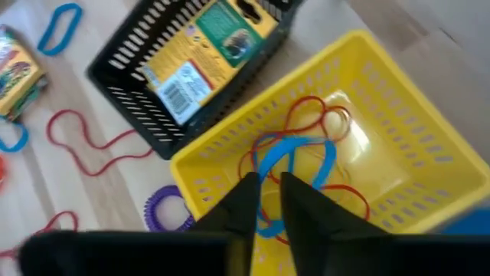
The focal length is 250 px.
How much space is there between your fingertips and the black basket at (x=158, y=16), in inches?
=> About 7.3 in
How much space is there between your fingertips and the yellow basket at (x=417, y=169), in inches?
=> About 4.9 in
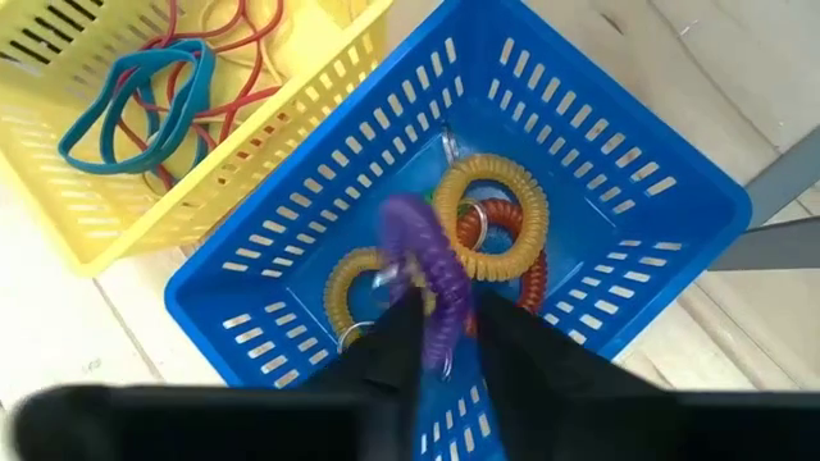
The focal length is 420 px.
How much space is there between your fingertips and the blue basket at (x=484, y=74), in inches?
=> About 3.9 in
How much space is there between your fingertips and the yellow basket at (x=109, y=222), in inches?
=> About 5.8 in
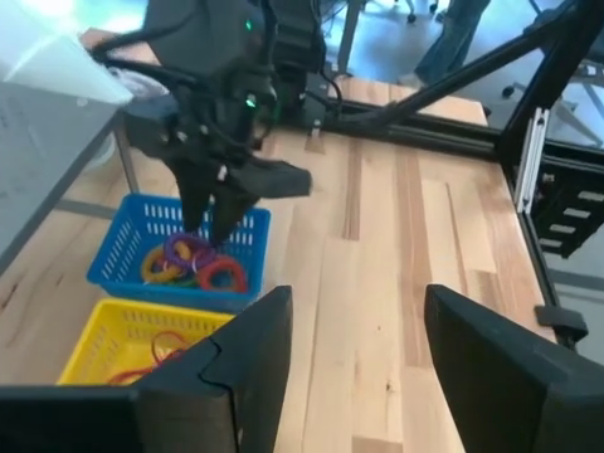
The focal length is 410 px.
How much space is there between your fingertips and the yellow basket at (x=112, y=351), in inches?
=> About 13.1 in
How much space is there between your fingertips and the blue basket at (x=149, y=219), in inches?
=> About 15.5 in
